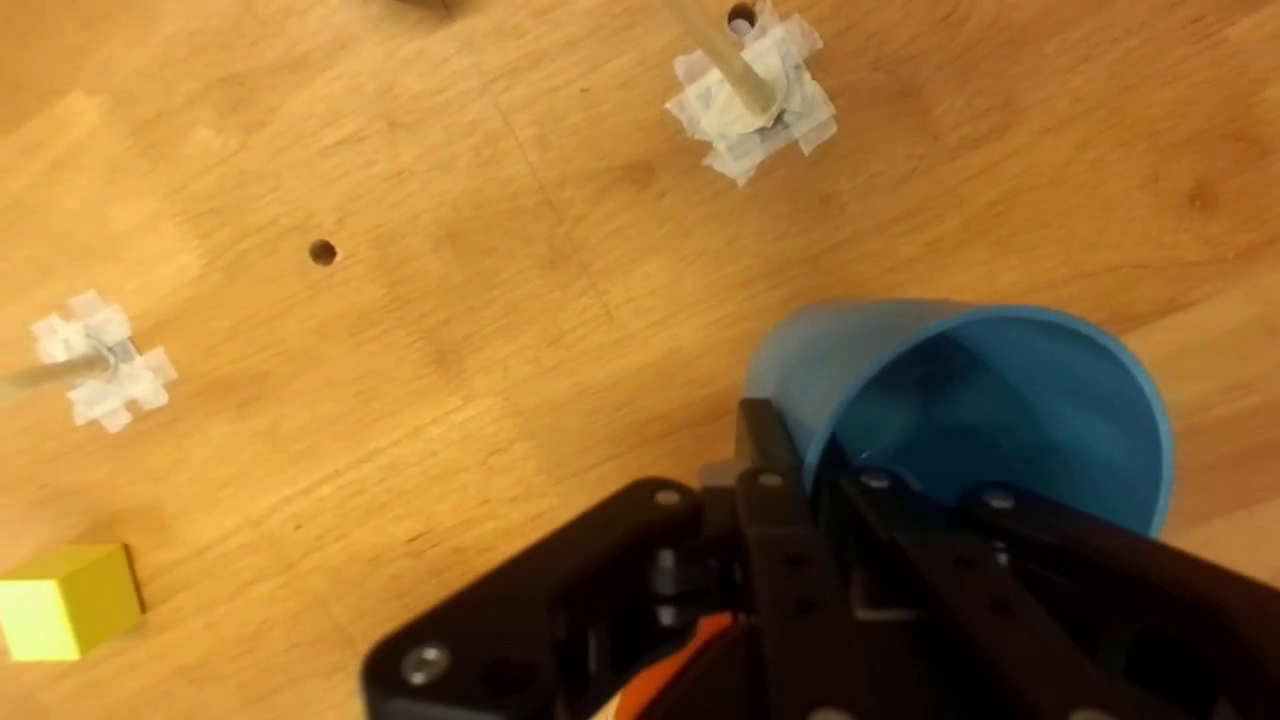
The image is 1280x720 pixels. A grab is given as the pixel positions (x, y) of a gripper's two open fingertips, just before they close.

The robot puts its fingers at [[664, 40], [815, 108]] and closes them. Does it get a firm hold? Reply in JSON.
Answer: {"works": true}

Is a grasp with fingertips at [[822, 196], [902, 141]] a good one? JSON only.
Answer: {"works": false, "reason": "misses"}

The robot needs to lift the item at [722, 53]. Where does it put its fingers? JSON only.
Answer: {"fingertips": [[709, 124], [781, 44]]}

